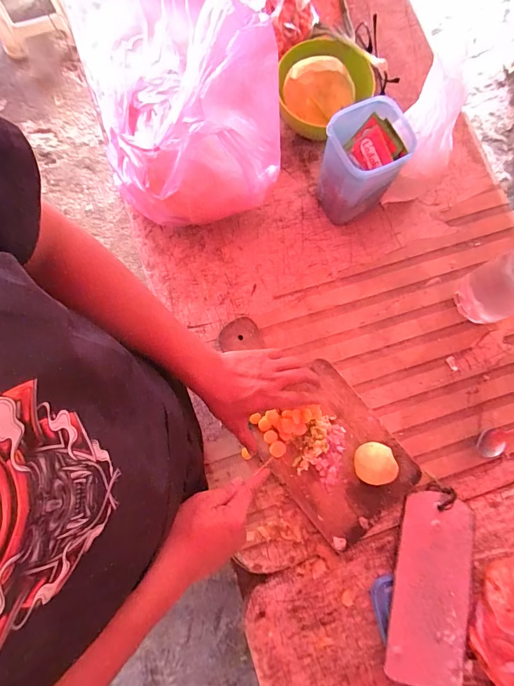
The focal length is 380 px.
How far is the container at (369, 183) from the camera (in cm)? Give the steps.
Edges: (397, 104), (321, 207)
True size ≈ 18.9 cm
Apparent size = √((397 - 321)² + (207 - 104)²) = 128 px
Depth = focal length × true size / apparent size = 380 × 18.9 / 128 = 56.1 cm
